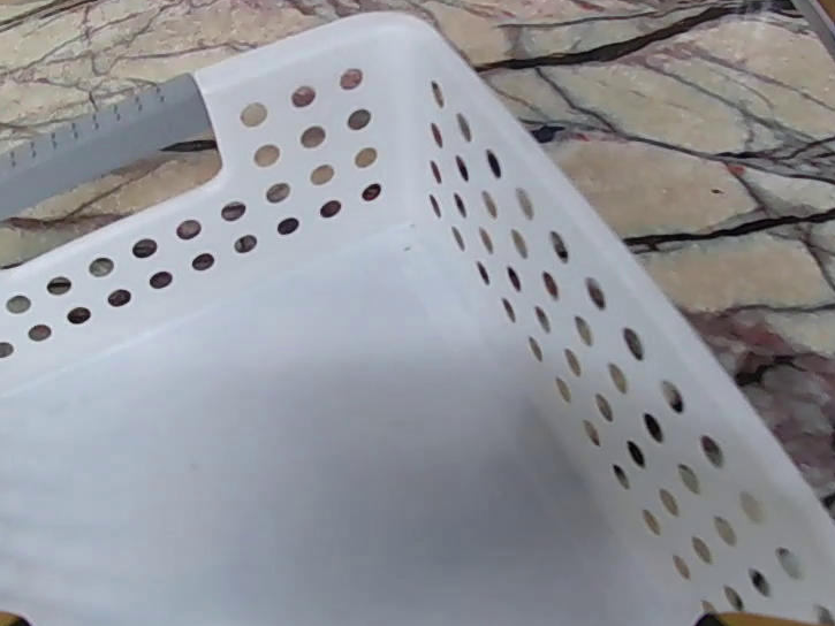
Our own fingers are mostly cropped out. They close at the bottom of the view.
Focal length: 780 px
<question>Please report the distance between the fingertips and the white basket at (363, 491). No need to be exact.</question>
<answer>About 12cm from the white basket at (363, 491).</answer>
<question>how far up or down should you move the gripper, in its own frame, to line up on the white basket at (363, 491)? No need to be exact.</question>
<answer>The gripper should go 8cm down.</answer>
